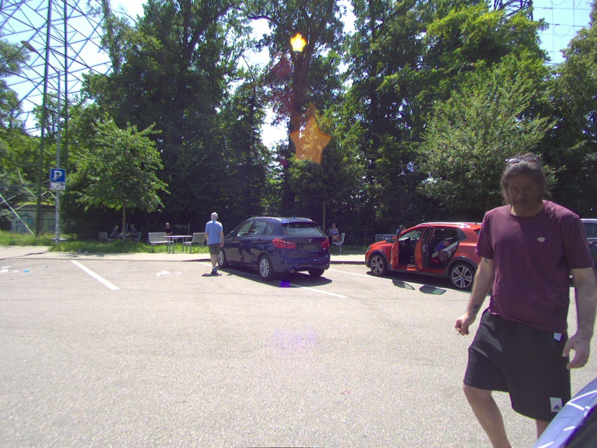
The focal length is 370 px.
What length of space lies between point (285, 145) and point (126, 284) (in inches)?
938

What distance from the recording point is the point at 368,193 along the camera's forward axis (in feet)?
84.5

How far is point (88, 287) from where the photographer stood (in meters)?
7.79

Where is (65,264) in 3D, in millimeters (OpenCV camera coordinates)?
(-7688, 1276, 11935)

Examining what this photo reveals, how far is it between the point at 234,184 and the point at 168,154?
534 cm

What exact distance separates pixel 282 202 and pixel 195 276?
2271 cm

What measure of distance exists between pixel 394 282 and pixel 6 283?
9101 mm

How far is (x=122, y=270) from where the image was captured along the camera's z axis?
417 inches

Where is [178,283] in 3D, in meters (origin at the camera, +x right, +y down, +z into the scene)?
(-2.79, 1.34, 8.52)

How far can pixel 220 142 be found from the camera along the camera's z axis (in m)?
28.1

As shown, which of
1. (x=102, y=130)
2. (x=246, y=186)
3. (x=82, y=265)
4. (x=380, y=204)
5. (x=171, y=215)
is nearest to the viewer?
(x=82, y=265)

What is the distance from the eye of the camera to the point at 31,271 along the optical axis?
1004cm

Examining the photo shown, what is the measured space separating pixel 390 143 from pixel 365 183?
342cm

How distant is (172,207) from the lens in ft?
88.0

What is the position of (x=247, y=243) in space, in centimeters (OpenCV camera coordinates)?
(-144, 52, 1037)

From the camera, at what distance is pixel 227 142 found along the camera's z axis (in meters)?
27.4

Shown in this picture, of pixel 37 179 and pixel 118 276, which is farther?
pixel 37 179

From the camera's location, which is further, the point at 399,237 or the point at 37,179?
the point at 37,179

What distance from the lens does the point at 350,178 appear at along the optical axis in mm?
17873

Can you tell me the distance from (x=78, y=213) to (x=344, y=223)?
21818 mm

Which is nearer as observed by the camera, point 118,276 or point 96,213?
point 118,276

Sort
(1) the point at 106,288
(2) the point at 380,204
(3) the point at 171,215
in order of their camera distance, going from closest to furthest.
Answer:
1. (1) the point at 106,288
2. (2) the point at 380,204
3. (3) the point at 171,215

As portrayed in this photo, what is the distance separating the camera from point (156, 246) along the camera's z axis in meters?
19.2
